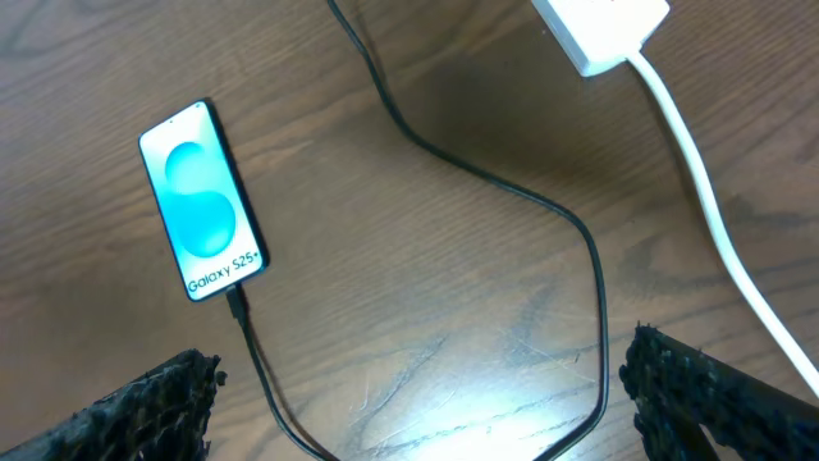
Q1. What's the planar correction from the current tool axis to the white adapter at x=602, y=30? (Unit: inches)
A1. 5.1 in to the right, then 3.0 in up

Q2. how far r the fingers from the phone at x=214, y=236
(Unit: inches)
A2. 11.1 in

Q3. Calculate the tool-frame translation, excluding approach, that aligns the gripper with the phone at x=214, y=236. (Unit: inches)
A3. 6.0 in to the left, then 2.8 in down

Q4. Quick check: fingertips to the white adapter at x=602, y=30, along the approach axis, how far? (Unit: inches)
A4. 9.1 in

